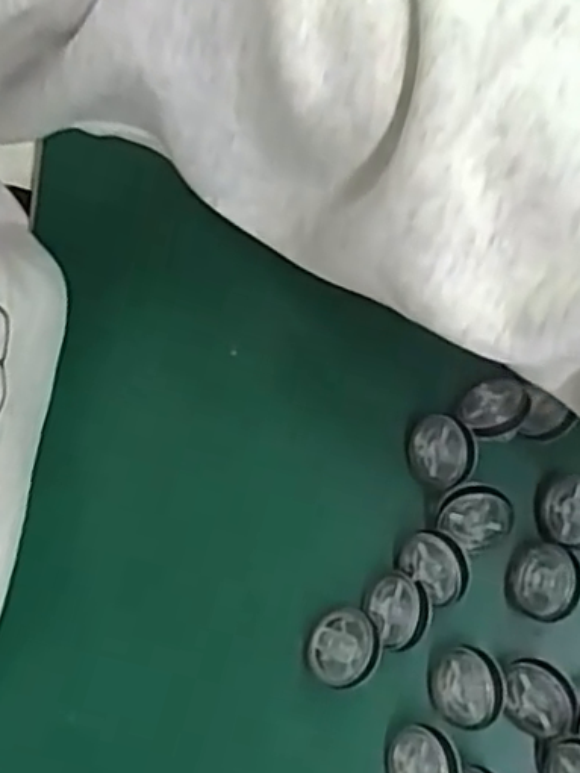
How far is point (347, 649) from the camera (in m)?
0.28
